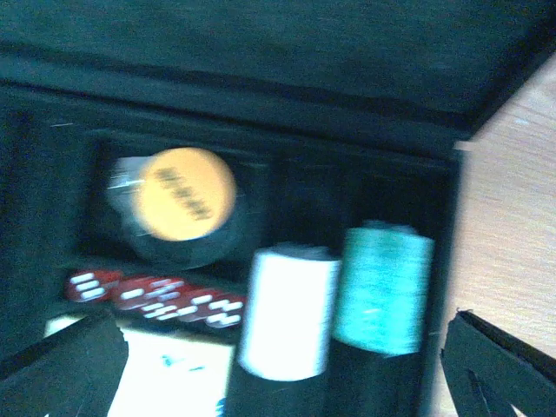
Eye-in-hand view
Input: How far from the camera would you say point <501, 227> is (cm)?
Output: 20 cm.
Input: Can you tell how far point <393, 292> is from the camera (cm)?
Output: 16 cm.
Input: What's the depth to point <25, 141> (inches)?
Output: 8 in.
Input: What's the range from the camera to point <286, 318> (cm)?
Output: 16 cm.
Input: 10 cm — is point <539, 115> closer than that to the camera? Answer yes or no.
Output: No.
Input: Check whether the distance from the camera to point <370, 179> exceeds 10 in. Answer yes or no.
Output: No.
